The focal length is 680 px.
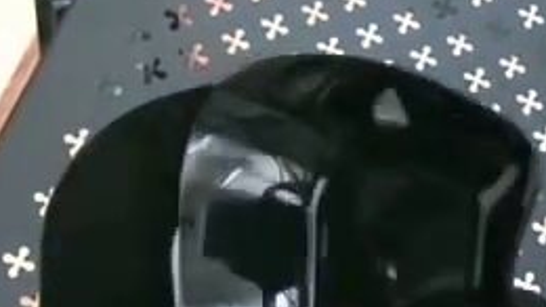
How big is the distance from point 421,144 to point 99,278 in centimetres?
6.6

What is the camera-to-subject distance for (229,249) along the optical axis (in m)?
0.124

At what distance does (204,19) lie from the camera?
19.3cm

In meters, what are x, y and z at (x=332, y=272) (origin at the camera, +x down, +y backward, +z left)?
(0.020, -0.115, -0.010)

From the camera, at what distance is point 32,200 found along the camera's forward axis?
0.186m

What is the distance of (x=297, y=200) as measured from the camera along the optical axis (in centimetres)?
12.1

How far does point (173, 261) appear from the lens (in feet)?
0.425

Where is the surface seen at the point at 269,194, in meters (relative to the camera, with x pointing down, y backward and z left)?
(0.007, -0.123, 0.000)

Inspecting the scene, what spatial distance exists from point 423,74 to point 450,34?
0.014 metres

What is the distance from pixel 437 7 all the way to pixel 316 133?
8.5cm

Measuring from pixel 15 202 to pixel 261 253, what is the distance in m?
0.087

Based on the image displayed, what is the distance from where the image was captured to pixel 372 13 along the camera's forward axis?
0.189 m

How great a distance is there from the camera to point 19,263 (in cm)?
18.2

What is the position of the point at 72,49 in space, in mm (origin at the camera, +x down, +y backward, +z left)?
(-26, -193, 49)

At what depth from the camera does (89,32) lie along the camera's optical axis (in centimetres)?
19.4

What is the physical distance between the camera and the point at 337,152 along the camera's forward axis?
119 millimetres

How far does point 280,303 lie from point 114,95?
90 millimetres
